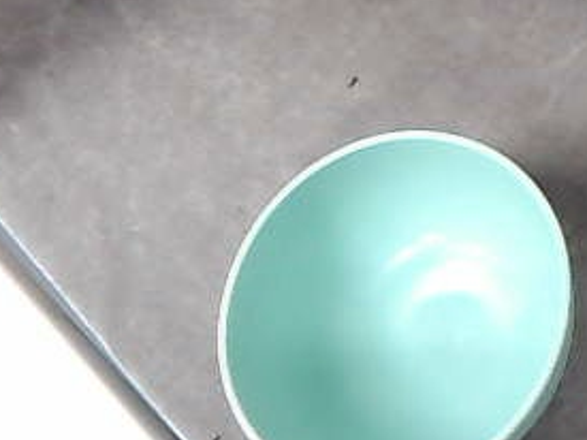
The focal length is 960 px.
Q1. So which is further, the spot at (69, 330) or the spot at (427, 308)?
A1. the spot at (69, 330)

Q2. For this image, determine the depth of the spot at (312, 116).
A2. 416mm

Q3. Out of the spot at (7, 127) and the spot at (314, 289), which one is the farther away?
A3. the spot at (7, 127)

Q4. Where along the depth axis is the spot at (336, 366), counting from the camera?
A4. 349mm

Q5. Estimate the distance that separates the spot at (336, 366) and the spot at (7, 127).
A5. 238mm

Q6. What is the distance between the camera and the spot at (528, 248)?
A6. 323mm

